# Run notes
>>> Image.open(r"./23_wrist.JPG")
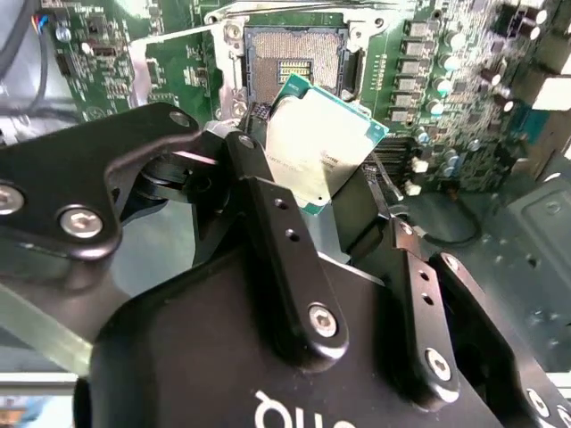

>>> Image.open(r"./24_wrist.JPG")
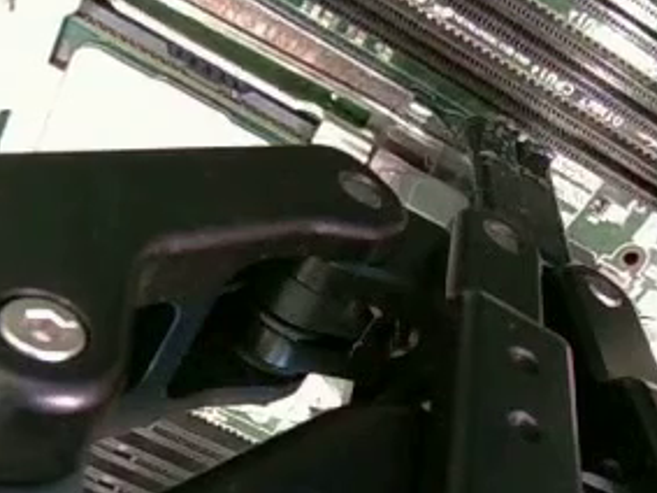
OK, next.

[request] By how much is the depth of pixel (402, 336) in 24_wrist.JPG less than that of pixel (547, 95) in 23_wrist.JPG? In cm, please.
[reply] 8.0 cm
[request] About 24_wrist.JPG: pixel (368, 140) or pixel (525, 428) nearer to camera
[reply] Pixel (525, 428)
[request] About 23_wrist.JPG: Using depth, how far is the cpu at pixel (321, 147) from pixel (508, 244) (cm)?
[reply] 15.1 cm
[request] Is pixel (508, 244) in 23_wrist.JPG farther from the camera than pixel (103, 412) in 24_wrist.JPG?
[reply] Yes
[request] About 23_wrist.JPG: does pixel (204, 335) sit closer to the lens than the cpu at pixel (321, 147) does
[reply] Yes
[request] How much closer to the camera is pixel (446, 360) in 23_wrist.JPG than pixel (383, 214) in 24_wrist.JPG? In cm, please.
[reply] 4.4 cm
